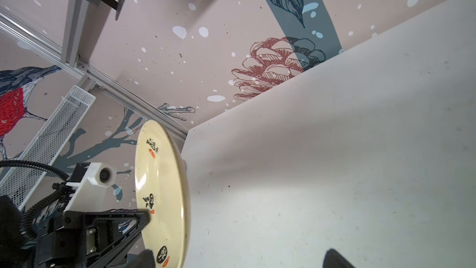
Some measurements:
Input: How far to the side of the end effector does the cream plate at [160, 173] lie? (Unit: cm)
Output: Left 8.9 cm
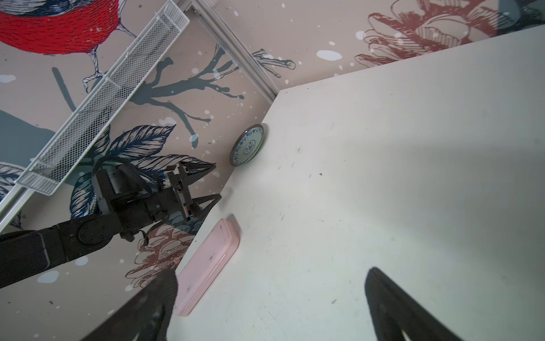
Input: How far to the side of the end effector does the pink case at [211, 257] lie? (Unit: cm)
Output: Left 12.8 cm
